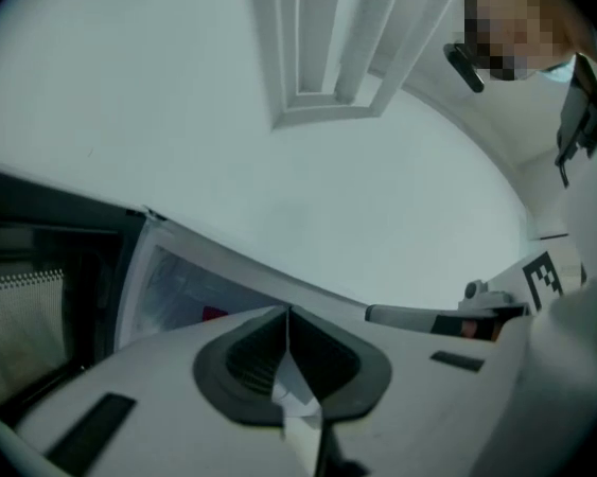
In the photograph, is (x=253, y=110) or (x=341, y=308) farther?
(x=253, y=110)

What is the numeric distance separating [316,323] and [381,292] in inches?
29.73

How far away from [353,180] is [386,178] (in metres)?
0.20

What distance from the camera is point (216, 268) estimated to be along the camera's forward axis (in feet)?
0.47

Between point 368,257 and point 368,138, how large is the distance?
684 mm

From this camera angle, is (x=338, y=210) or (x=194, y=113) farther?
(x=338, y=210)

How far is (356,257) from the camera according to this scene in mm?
712

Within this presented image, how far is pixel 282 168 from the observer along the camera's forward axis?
737mm

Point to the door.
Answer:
(23,316)

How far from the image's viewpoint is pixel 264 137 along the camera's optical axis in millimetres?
744

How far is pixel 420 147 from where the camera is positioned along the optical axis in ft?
2.76

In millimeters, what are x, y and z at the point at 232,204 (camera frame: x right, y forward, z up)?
(-301, 688, 157)

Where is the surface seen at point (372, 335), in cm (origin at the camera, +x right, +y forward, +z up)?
(3.6, 6.8, -4.7)

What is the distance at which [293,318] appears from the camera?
0.10 m

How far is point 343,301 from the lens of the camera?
0.19 meters

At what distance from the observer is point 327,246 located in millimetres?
708

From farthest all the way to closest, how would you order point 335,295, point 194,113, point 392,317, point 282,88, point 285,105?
point 285,105 > point 282,88 > point 194,113 > point 335,295 > point 392,317

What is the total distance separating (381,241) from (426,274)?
0.34 m
